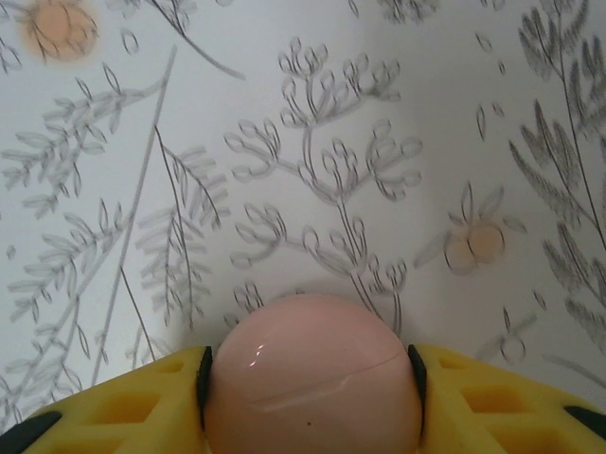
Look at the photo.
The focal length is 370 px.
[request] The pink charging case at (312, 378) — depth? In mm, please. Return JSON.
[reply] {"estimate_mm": 76}
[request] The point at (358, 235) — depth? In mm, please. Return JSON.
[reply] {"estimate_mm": 100}
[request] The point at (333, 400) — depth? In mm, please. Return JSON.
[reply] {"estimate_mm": 75}
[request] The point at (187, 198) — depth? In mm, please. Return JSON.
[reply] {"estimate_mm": 101}
